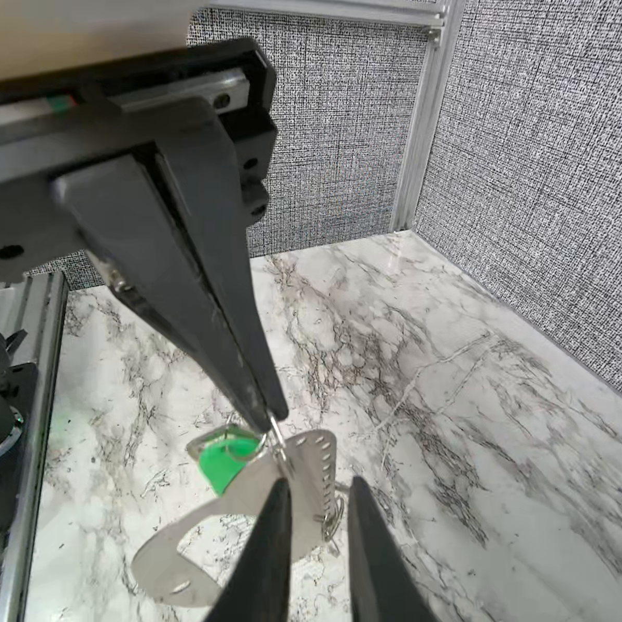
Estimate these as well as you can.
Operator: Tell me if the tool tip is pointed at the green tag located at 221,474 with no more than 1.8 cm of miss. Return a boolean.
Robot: False
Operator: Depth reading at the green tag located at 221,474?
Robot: 11.6 cm.
